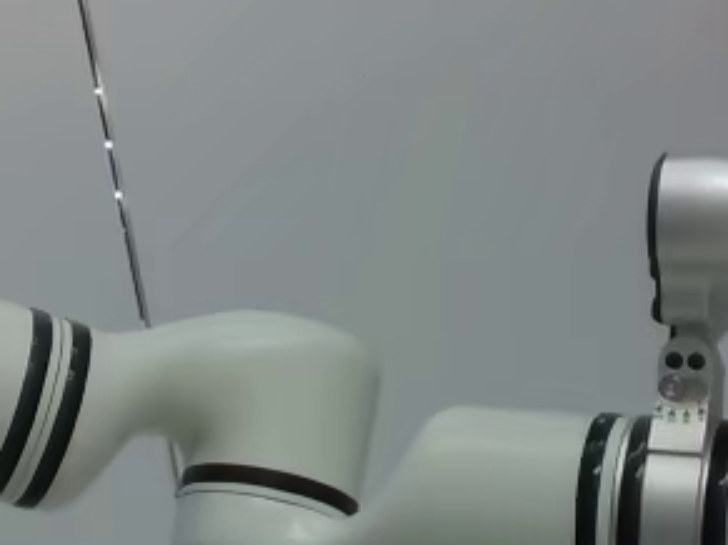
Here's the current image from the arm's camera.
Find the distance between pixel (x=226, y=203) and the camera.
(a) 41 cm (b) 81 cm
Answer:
b
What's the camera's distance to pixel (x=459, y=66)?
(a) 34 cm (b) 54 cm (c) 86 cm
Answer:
c
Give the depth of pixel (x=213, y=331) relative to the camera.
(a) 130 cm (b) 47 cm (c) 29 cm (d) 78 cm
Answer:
b
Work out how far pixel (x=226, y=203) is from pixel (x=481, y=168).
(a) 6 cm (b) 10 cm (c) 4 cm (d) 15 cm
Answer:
d
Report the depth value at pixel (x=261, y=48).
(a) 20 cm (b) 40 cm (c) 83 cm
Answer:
c
